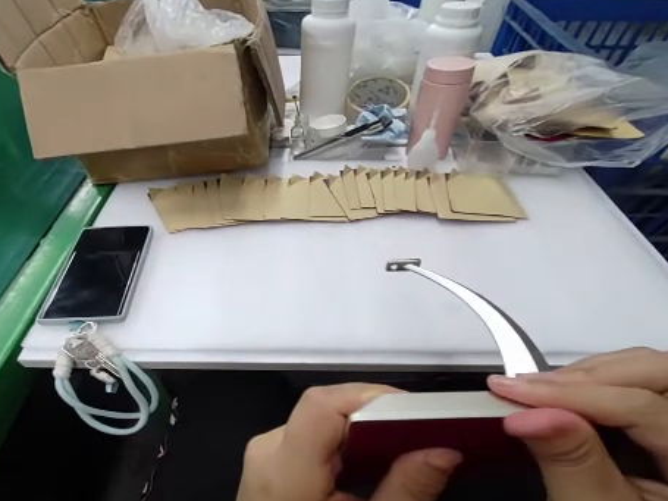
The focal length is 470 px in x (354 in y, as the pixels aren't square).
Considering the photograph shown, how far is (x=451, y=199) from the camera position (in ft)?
1.860

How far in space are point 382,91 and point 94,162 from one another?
0.429 m

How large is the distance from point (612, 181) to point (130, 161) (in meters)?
0.678

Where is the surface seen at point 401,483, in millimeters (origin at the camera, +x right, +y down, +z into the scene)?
(24, 111, 159)

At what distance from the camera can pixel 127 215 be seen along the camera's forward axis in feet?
1.689

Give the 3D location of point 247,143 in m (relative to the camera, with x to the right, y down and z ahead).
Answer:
(-0.102, -0.159, 0.562)

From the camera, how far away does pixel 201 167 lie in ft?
1.870

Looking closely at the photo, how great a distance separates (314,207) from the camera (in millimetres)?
541

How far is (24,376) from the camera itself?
1.174ft

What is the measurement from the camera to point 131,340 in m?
0.368

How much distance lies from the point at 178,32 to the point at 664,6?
1010mm

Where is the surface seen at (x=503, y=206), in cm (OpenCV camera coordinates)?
(18.5, -6.1, 56.6)

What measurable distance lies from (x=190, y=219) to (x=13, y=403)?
0.291 meters

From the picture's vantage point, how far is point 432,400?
0.156 meters

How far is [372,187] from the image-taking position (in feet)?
1.913

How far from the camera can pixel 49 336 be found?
1.206 feet
